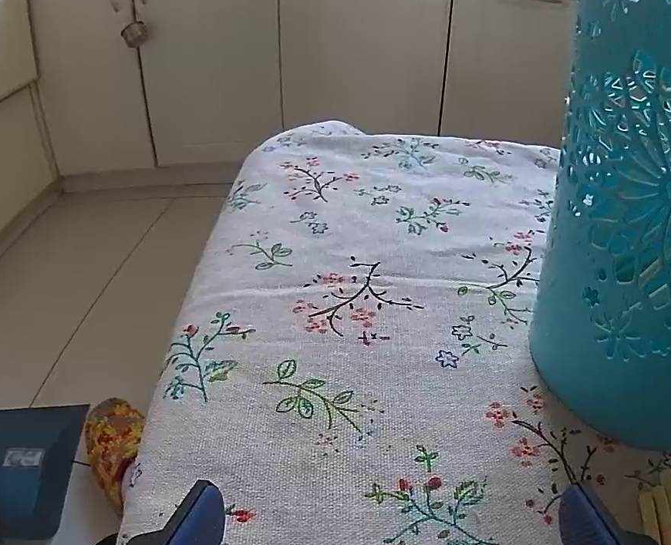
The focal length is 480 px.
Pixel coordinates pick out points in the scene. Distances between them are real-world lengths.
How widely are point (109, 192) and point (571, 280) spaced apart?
142.1 cm

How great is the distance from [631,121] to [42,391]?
0.91 meters

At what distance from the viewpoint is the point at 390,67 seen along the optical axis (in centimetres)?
100.6

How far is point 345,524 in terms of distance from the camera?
0.13 metres

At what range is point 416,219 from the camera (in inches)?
10.64

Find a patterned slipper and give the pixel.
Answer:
(115, 444)

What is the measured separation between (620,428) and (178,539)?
0.15 m

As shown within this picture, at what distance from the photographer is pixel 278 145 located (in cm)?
35.0

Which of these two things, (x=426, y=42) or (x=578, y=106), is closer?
(x=578, y=106)

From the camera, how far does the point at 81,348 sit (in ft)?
2.66

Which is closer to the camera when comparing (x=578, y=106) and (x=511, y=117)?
(x=578, y=106)

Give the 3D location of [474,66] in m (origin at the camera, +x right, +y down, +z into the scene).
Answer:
(0.292, -0.472, 0.964)

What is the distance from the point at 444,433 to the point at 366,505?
40mm

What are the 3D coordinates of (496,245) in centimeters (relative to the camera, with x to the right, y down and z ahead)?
(8.8, -1.7, 25.2)

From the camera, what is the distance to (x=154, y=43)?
1.02 metres

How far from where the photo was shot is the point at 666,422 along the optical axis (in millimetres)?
134

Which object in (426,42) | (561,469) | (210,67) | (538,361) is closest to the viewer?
(561,469)

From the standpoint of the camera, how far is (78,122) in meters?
1.17
